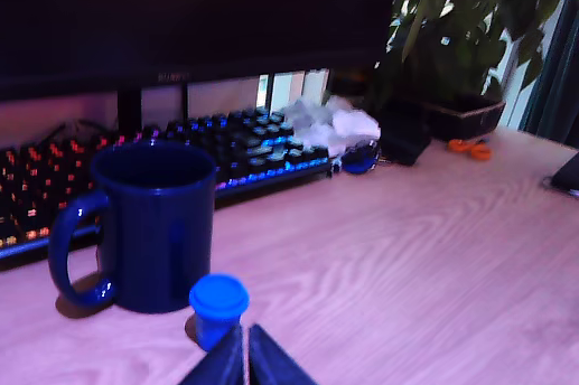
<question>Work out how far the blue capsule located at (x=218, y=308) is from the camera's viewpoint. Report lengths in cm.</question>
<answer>About 30 cm.</answer>
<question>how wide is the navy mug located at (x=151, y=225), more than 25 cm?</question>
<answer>no</answer>
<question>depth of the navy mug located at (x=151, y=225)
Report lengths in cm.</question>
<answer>31 cm, roughly.</answer>
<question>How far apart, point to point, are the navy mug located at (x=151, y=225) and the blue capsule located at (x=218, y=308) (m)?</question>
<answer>I'd say 0.07 m.</answer>
